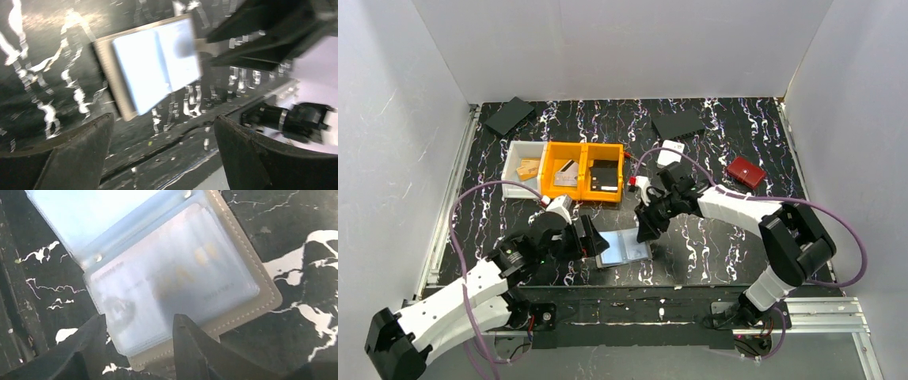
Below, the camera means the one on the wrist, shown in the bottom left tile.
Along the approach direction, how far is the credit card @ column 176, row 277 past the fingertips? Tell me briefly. 3.5 cm or so.
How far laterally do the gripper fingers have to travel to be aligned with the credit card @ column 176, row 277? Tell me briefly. Should be 2.1 cm to the right.
